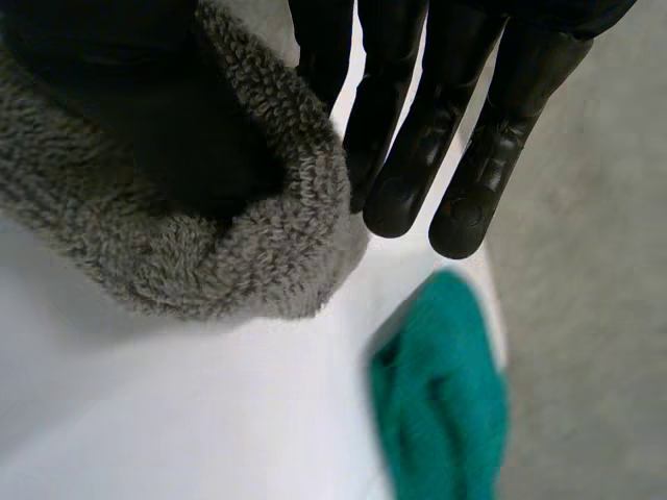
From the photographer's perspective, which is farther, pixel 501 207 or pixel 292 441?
pixel 501 207

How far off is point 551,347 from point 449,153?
346mm

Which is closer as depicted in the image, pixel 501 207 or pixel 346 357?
pixel 346 357

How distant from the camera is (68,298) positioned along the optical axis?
5.58 inches

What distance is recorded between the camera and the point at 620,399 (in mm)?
604

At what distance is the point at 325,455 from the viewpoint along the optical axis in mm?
240

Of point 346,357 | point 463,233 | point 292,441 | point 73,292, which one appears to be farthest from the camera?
point 346,357

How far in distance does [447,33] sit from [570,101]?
0.545 meters

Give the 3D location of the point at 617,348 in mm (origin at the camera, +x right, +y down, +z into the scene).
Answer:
(417, 148, 590)

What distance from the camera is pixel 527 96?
0.359 feet

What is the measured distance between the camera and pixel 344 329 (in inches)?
10.90

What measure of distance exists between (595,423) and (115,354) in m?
0.724

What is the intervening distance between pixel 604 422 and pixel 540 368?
116mm

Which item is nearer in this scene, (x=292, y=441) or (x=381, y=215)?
(x=381, y=215)

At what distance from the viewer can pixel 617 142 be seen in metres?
0.533

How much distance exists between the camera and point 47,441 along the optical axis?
0.429 feet

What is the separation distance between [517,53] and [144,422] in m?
0.175

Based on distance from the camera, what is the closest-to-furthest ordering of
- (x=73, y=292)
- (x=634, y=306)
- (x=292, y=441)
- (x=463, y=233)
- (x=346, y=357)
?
(x=463, y=233) < (x=73, y=292) < (x=292, y=441) < (x=346, y=357) < (x=634, y=306)

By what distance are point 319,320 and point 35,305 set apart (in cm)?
15.5

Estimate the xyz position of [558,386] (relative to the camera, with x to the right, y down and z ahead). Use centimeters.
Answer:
(36.3, 22.3, 64.7)

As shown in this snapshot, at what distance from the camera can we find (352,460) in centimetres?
26.0

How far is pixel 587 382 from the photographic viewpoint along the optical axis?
623mm

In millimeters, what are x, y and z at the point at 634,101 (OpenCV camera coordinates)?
(385, -184, 514)
